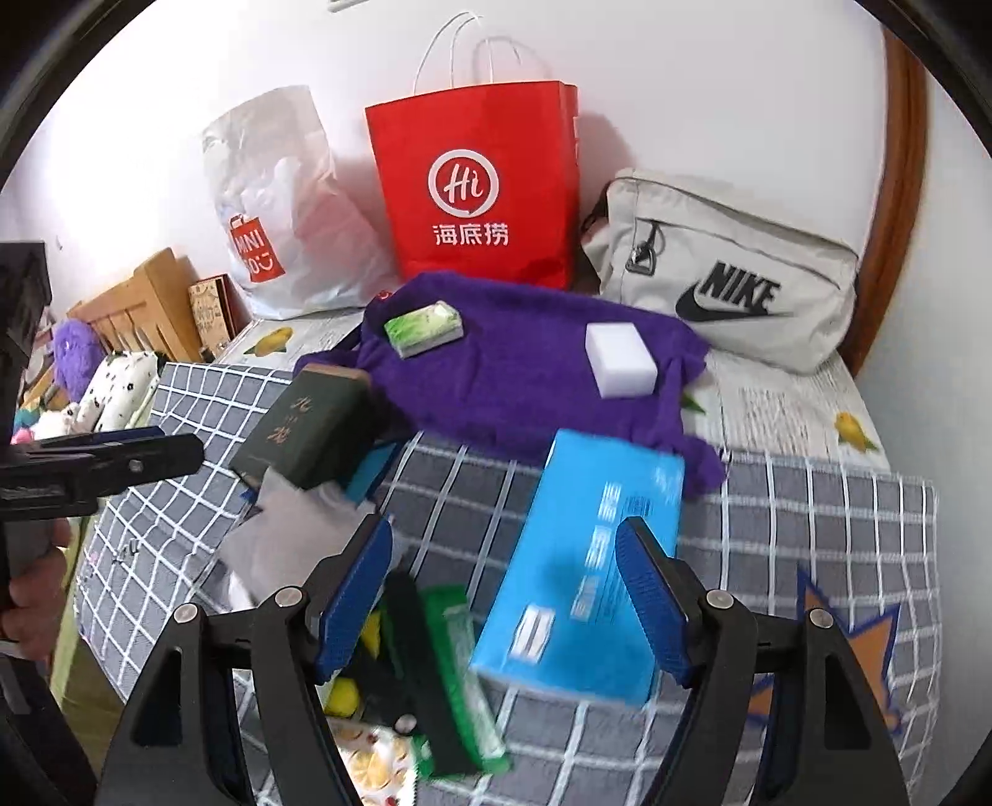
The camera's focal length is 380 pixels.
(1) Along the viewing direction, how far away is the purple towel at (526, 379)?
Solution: From the viewpoint of this photo, the purple towel at (526, 379) is 36 centimetres away.
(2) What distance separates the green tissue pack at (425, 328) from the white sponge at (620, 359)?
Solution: Going straight from the green tissue pack at (425, 328) to the white sponge at (620, 359) covers 20 centimetres.
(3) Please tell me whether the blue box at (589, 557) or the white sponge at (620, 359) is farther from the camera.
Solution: For the blue box at (589, 557) versus the white sponge at (620, 359), the deeper object is the white sponge.
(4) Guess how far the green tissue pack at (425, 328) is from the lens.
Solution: Relative to the camera, the green tissue pack at (425, 328) sits at a depth of 38 centimetres.
